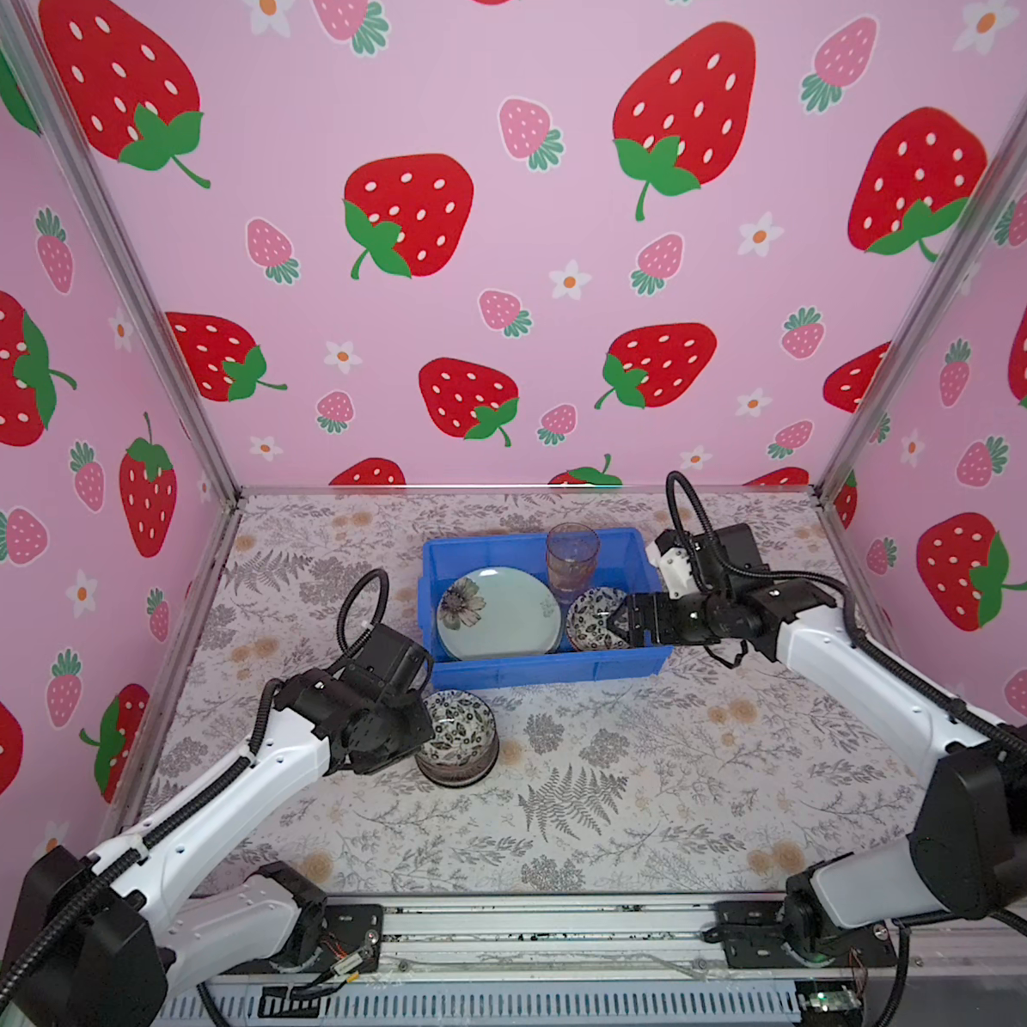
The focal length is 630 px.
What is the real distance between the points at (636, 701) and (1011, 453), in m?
0.605
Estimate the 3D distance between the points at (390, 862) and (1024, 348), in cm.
105.6
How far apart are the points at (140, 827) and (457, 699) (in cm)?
47.1
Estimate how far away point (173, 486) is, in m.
1.085
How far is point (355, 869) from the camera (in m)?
0.813
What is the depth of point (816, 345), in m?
1.042
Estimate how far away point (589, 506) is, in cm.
122.2
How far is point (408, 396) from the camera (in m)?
1.118
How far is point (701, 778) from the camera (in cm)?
88.5
